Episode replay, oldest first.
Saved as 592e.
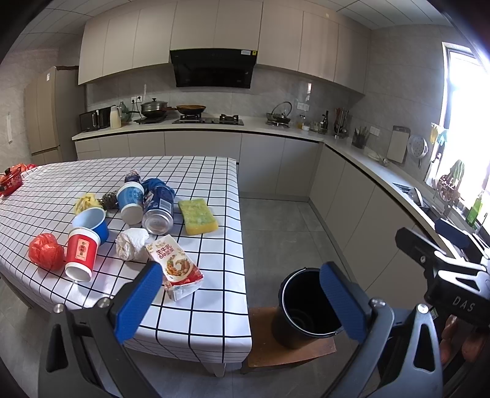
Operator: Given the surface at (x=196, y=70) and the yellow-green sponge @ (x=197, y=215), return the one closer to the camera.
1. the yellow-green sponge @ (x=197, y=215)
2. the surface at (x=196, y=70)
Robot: 1
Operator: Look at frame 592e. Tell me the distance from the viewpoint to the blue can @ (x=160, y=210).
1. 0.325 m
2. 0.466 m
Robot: 1
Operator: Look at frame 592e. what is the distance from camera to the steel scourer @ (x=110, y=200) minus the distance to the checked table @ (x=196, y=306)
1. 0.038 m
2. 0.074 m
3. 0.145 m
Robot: 3
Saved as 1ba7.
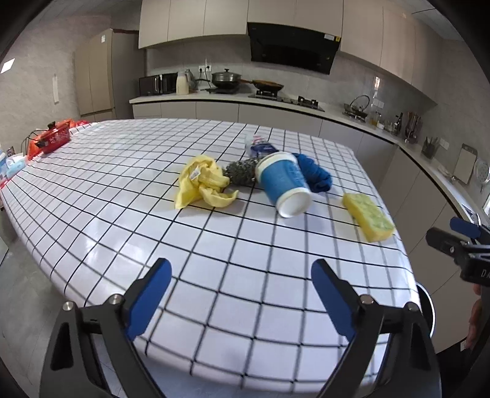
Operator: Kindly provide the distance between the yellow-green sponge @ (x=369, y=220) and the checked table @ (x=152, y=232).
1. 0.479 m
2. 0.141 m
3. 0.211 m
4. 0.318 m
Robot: 4
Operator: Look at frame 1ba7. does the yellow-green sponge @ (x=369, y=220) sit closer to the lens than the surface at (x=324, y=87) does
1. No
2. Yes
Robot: 2
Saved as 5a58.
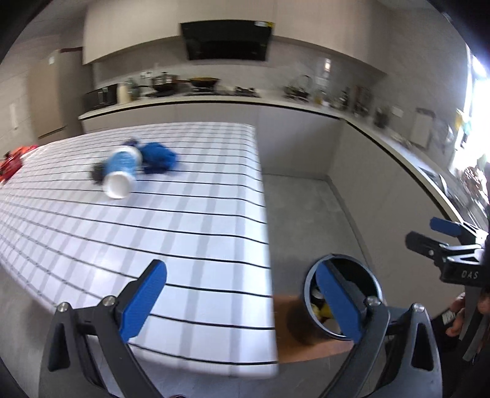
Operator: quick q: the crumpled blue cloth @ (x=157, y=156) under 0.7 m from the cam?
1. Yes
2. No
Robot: 1
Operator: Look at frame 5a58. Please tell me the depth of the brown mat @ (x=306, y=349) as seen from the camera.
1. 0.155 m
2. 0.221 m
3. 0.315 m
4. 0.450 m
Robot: 4
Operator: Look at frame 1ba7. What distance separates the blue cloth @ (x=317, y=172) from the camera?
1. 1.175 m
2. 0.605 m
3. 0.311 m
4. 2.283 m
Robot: 3
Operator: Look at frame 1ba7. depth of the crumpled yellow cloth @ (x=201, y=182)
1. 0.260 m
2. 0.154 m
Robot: 1
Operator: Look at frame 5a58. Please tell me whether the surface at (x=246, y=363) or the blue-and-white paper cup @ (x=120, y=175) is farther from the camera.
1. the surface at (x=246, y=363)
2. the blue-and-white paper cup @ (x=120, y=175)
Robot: 2
